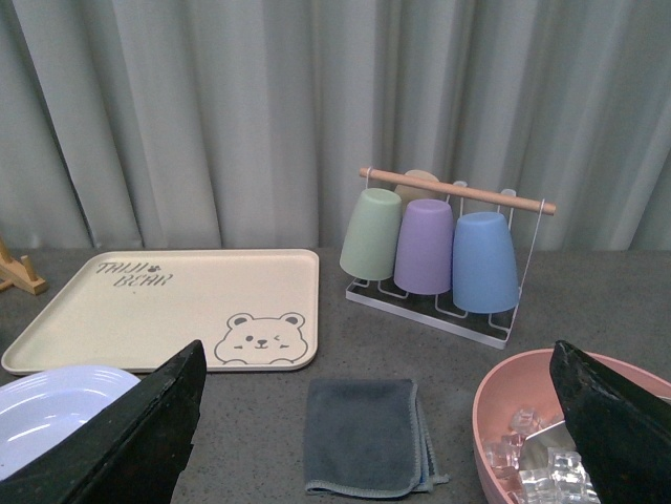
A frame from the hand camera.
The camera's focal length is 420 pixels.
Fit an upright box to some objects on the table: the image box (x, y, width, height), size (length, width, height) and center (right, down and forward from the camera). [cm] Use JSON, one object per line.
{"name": "gray cloth", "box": [304, 379, 145, 120], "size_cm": [12.6, 12.5, 1.7], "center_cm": [3.3, 17.9, 41.4]}

